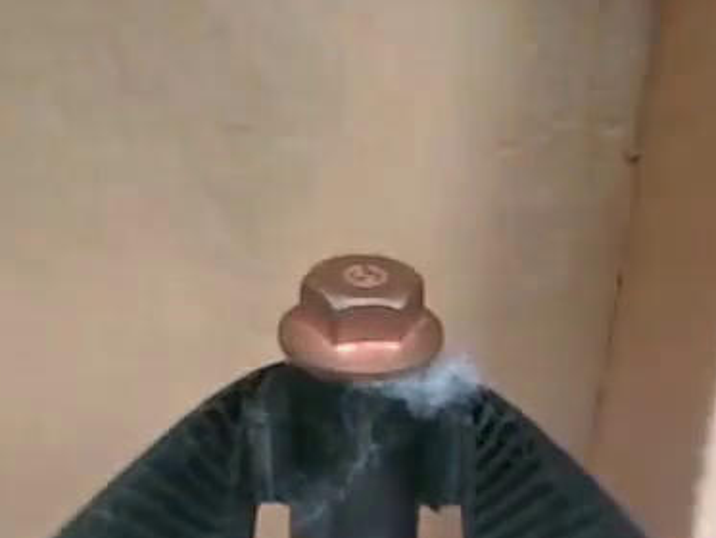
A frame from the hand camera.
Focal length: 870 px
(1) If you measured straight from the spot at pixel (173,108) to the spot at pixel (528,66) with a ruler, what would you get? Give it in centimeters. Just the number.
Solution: 8
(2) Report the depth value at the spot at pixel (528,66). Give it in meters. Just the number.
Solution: 0.18
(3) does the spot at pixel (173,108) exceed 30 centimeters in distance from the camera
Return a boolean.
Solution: false
